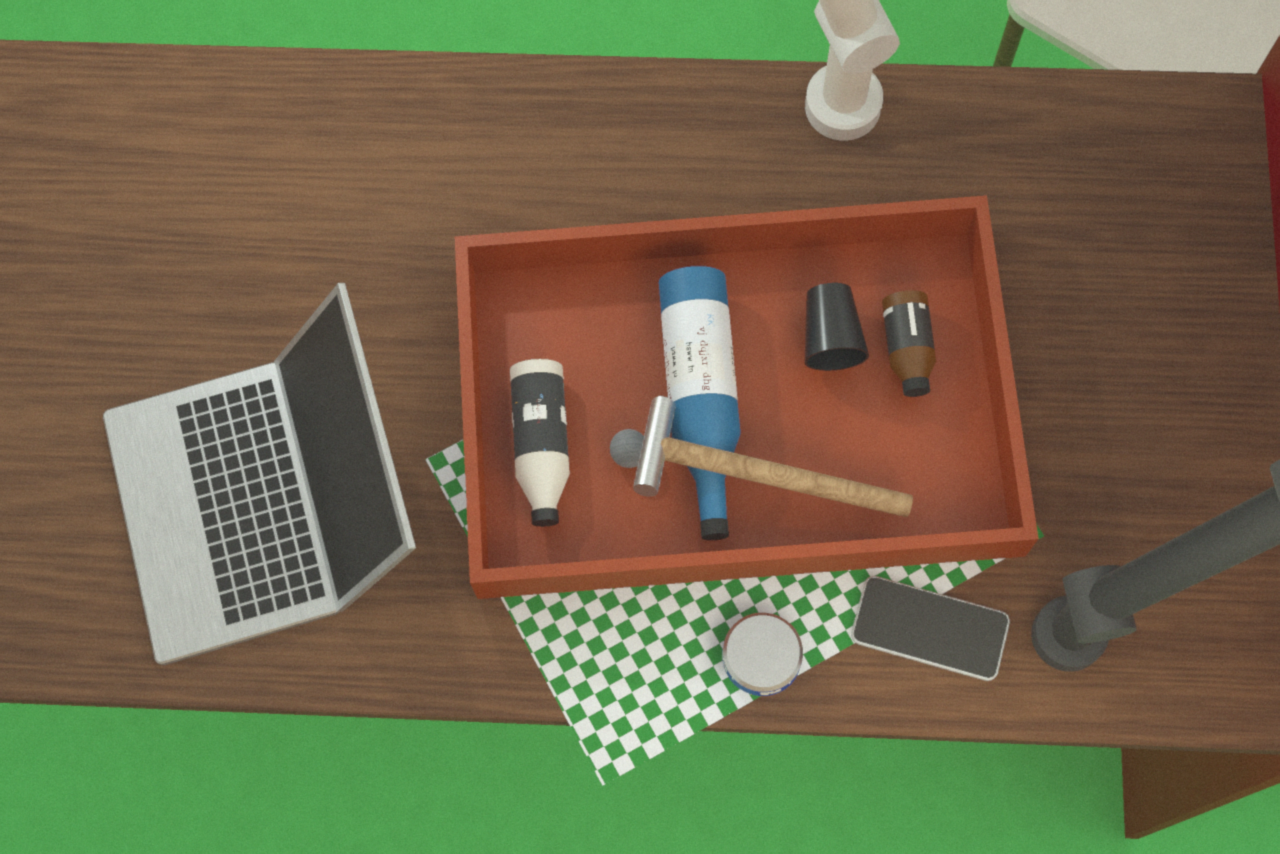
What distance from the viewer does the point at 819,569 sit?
6.306ft

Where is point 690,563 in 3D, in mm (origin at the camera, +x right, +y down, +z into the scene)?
(53, 144, 1865)

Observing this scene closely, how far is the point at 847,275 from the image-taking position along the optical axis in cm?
204.3

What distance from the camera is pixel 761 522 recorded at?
6.405 feet

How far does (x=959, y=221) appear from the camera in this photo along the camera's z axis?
6.627 ft

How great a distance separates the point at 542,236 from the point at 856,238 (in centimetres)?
36.3

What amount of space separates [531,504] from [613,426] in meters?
0.137

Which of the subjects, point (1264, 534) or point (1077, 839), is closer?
point (1264, 534)

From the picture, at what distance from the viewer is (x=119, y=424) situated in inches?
78.59

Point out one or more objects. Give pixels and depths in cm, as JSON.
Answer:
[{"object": "hammer", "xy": [748, 468], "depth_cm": 189.5}, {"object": "ball", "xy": [626, 448], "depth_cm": 193.9}]

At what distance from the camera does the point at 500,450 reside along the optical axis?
198.6cm

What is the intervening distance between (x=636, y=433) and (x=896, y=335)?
1.016 feet

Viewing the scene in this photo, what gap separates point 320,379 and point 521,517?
26.6 centimetres

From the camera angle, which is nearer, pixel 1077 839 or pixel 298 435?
pixel 298 435

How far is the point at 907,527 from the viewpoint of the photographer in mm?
1946

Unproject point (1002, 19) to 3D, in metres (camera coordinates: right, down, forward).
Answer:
(0.634, -0.713, 3.100)

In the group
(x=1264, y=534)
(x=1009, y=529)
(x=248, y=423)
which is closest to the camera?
(x=1264, y=534)

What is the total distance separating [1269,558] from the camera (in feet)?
6.329
